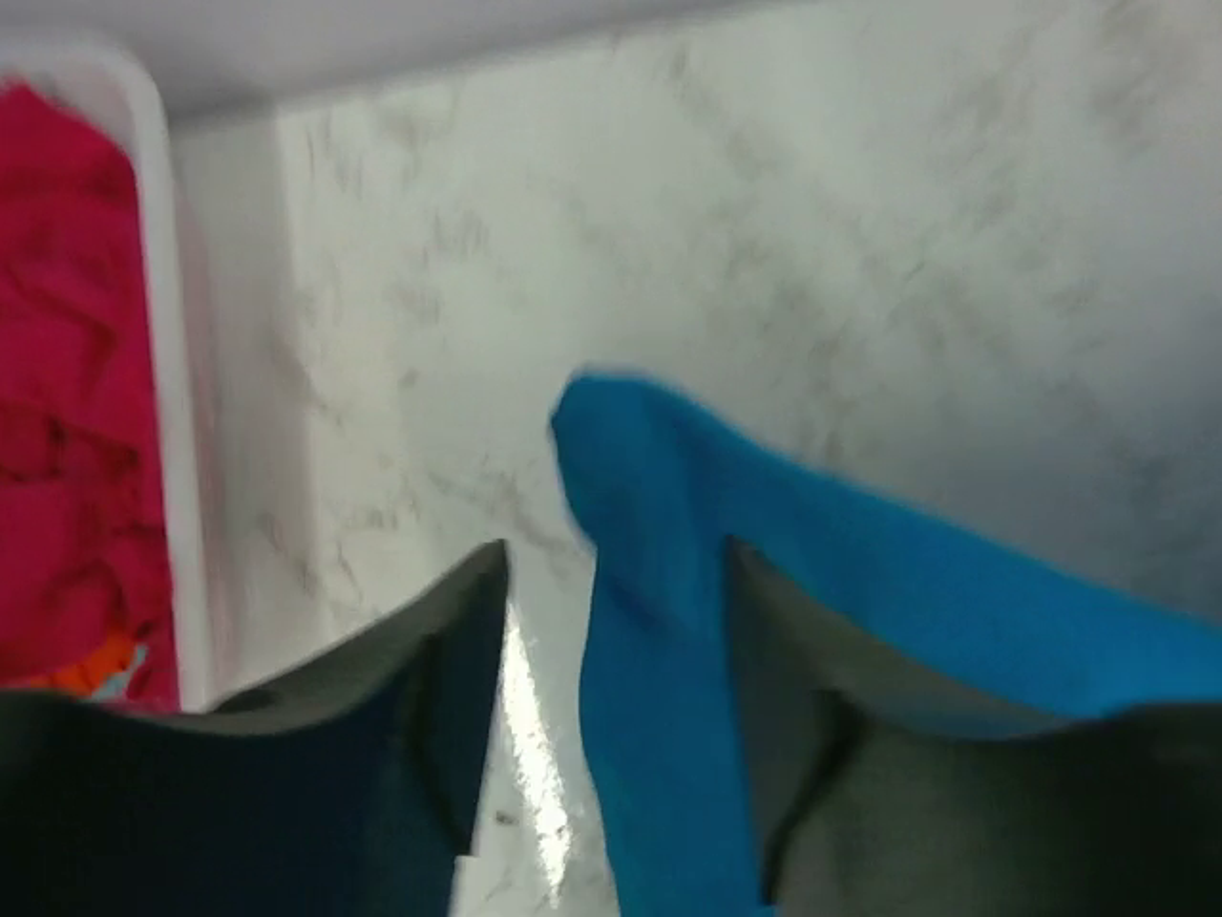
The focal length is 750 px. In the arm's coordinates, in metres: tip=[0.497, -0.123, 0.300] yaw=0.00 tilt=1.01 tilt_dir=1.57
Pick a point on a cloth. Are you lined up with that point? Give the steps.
Cloth: pixel (83, 533)
Spot straight below the gripper: (614, 557)
Gap right in the image ≈ -0.220 m
Gap up in the image ≈ 0.009 m
Image right, in the arm's axes = (cos(yaw), sin(yaw)) = (cos(0.00), sin(0.00)) = (1.000, 0.000)
Image up, in the arm's axes = (-sin(yaw), cos(yaw)) = (0.000, 1.000)
Move = gap right · image right + gap up · image up = -0.220 · (1.000, 0.000) + 0.009 · (0.000, 1.000) = (-0.220, 0.009) m
New position = tip + move = (0.497, -0.123) + (-0.220, 0.009) = (0.277, -0.114) m
Length of the move = √((-0.220)² + 0.009²) = 0.220 m
Lined up (within 0.02 m)? 0.220 ≥ 0.02, so no
